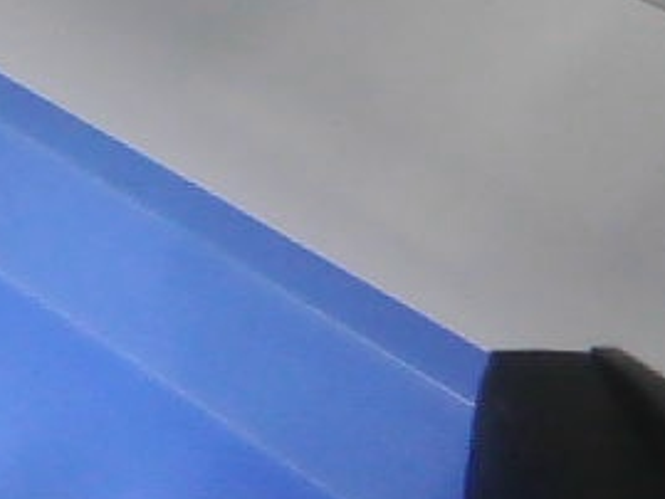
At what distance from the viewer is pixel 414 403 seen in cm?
20.7

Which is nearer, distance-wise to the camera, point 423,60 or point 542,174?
point 542,174

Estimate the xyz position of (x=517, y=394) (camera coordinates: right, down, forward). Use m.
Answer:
(0.014, 0.011, 0.103)

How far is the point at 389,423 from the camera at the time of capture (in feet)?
0.69

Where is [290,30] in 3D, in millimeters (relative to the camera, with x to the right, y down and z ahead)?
(-11, -58, 325)

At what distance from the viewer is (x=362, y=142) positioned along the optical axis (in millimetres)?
296

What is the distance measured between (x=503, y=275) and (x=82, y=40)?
11.8cm

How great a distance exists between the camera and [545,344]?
271 mm

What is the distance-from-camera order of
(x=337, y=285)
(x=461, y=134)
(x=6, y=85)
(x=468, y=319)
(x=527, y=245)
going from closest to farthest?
(x=337, y=285) → (x=6, y=85) → (x=468, y=319) → (x=527, y=245) → (x=461, y=134)

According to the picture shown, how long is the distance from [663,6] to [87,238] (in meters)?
0.22

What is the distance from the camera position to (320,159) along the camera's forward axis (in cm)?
28.7

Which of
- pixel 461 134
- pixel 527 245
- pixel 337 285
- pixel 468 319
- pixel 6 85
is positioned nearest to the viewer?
pixel 337 285

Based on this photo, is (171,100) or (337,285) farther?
(171,100)

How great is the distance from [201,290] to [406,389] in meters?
0.04

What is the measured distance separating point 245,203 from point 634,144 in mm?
105

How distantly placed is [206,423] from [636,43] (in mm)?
188

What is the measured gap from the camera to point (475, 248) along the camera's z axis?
0.28 metres

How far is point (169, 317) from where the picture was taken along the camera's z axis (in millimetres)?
224

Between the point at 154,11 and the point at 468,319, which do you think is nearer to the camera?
the point at 468,319

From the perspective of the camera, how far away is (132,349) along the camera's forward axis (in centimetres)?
23.0

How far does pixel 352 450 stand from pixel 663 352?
0.266ft

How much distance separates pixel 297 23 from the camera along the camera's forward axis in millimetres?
329

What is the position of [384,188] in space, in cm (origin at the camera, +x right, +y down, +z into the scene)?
(1.2, -1.4, 28.5)
